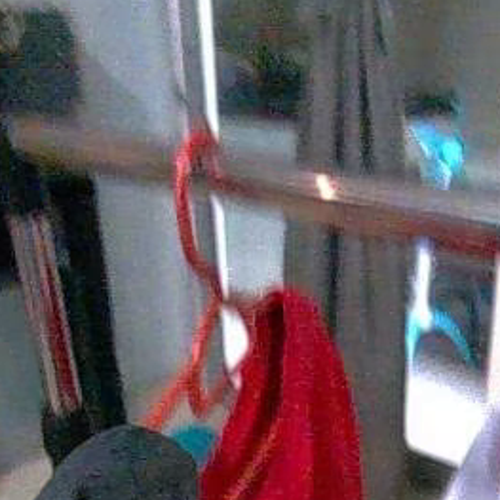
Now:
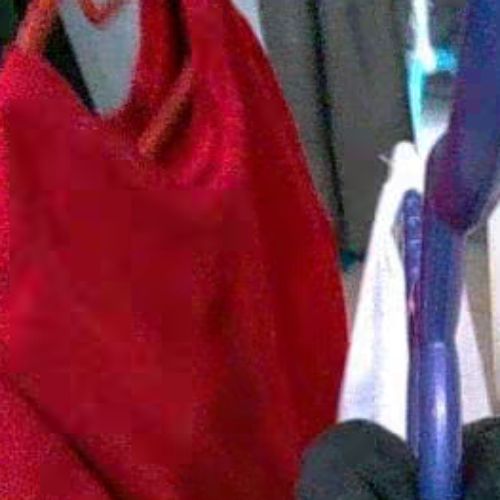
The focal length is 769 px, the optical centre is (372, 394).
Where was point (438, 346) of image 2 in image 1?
moved
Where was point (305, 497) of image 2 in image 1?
on the gripper
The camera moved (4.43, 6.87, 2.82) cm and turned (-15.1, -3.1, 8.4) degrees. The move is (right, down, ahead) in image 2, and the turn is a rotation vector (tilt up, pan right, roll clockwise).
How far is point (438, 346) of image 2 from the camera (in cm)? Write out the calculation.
Match in image 1: it moved, so can't triangulate
Depth by eye ≈ 8.3 cm
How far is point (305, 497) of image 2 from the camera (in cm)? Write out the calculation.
Match in image 1: it moves with the camera, so can't triangulate
Depth by eye ≈ 7.7 cm
